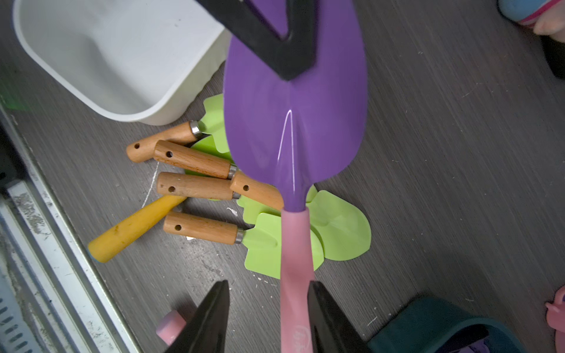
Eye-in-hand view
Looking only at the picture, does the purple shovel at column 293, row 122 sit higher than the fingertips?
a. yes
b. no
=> a. yes
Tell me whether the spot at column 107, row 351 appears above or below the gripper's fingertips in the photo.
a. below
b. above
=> a. below
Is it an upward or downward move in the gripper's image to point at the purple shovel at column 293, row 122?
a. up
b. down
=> a. up
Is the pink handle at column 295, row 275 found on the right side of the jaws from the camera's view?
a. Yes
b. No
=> a. Yes
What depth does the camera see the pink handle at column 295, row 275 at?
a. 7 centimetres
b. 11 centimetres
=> b. 11 centimetres
